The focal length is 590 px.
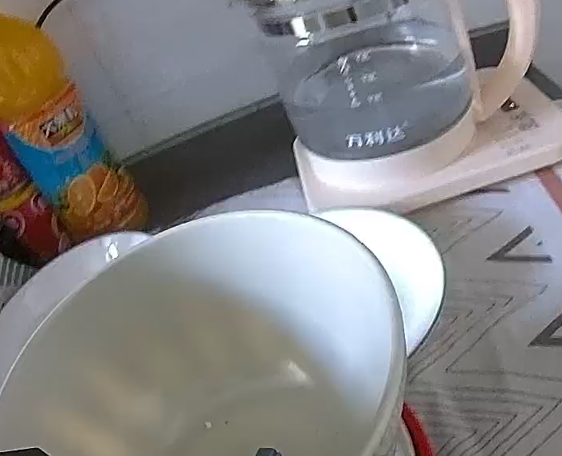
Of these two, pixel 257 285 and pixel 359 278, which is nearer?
pixel 359 278

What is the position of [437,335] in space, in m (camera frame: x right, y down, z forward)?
(0.095, 0.064, 0.348)

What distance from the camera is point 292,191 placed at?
1.699ft

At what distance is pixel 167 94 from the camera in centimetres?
58.2

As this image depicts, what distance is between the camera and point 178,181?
59.3 centimetres

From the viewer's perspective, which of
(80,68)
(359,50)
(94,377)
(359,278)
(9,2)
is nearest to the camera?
(359,278)

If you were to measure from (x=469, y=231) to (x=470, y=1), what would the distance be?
0.28 metres

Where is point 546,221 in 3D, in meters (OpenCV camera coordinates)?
(0.185, -0.009, 0.389)

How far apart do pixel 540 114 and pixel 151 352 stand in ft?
1.22

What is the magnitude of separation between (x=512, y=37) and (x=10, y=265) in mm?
482

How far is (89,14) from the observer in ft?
1.72

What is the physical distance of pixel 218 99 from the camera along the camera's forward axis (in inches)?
23.32

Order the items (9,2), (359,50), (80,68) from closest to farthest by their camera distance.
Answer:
(359,50) < (9,2) < (80,68)

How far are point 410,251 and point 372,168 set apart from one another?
0.08 metres

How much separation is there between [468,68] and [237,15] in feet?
0.76

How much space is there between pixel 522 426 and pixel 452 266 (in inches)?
5.16

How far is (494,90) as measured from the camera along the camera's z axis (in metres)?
0.44

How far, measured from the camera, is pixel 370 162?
427 mm

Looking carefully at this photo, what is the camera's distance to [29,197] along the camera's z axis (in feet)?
1.80

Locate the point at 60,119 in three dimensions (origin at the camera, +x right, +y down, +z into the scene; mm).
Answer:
(-191, -99, 492)

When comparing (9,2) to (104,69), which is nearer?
(9,2)

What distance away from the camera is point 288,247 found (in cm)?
19.3

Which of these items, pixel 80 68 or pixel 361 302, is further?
pixel 80 68
